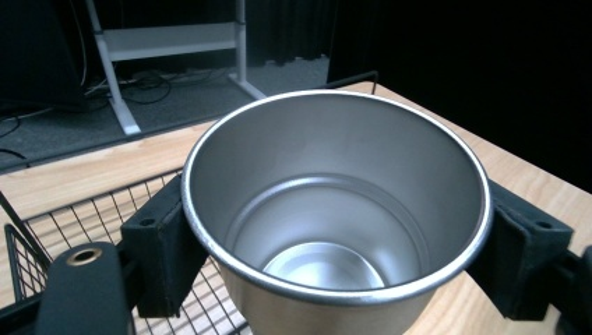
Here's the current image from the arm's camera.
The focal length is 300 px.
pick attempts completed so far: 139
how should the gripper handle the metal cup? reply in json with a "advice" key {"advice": "grip it evenly from both sides, keep it upright and don't squeeze too hard so it doesn't dent or slip"}
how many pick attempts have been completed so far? 139 pick attempts have been completed so far.
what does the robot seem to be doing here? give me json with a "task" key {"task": "holding a metal cup over a wire basket on a table, maybe to place it in or lift it out"}
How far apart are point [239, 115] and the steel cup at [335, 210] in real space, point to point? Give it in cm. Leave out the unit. 5.5
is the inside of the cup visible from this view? yes, you can see right down into it.
